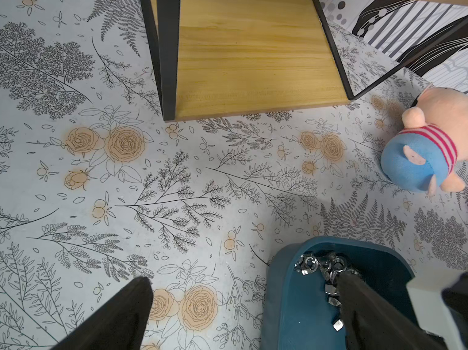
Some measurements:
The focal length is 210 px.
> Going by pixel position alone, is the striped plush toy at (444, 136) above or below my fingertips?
above
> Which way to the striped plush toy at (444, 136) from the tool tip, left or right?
right
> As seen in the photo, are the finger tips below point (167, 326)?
no
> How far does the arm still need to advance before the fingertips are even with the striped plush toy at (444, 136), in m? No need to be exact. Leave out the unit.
0.22
